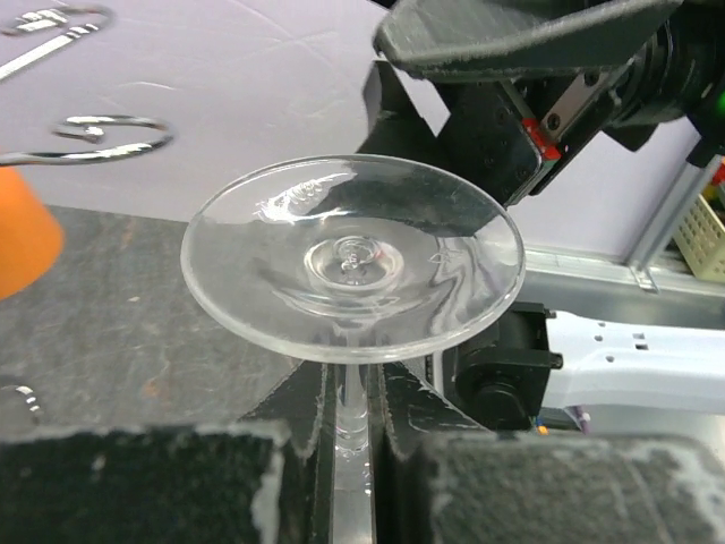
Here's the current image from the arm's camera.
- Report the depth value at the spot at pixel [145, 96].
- 23.2 in
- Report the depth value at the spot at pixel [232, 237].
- 3.8 in
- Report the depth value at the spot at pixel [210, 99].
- 23.1 in
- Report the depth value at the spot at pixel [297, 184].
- 4.3 in
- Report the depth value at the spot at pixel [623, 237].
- 26.5 in
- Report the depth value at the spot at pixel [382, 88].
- 8.9 in
